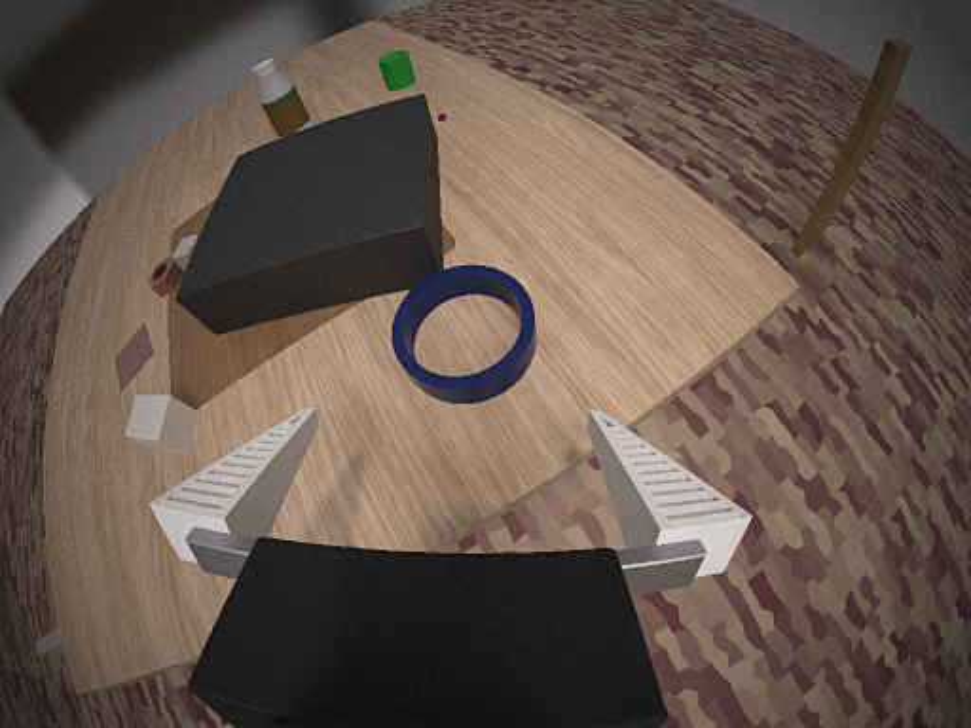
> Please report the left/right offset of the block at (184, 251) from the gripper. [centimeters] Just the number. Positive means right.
-30.3
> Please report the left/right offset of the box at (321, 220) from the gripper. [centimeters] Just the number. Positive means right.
-10.3
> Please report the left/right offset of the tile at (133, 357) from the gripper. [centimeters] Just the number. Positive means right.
-36.3
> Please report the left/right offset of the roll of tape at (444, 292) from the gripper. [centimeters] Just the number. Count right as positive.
-1.3
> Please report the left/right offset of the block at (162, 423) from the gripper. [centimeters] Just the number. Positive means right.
-23.3
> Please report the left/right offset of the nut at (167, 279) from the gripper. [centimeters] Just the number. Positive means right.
-33.4
